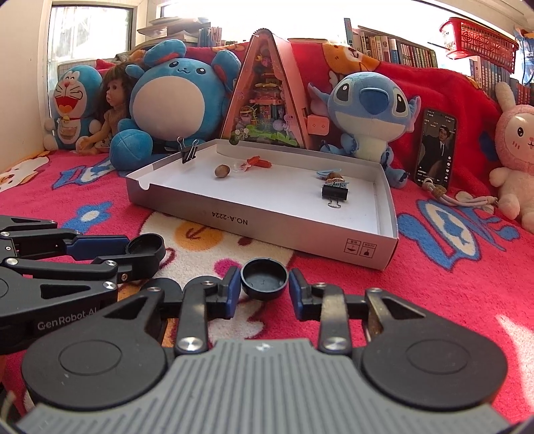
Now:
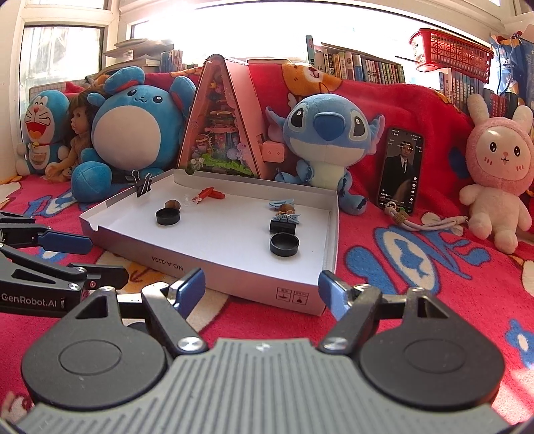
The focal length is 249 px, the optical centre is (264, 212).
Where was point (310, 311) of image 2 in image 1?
[374, 266]
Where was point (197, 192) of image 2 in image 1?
[243, 161]
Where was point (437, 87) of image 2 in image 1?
[468, 74]
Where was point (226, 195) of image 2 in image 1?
[272, 164]
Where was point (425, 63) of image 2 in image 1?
[455, 51]
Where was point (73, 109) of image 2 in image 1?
[109, 81]
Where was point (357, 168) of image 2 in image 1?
[397, 145]
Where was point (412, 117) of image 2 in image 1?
[445, 100]
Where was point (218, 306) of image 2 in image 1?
[284, 260]
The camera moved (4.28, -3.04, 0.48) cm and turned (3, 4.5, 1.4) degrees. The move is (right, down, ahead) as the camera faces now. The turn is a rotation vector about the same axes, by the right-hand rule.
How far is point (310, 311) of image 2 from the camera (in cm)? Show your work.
In image 1: (374, 266)
Lens distortion: too large to triangulate
Depth by eye ~ 19.9 cm
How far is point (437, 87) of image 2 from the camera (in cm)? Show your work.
In image 1: (468, 74)
Lens distortion: too large to triangulate
Depth by eye ~ 38.1 cm
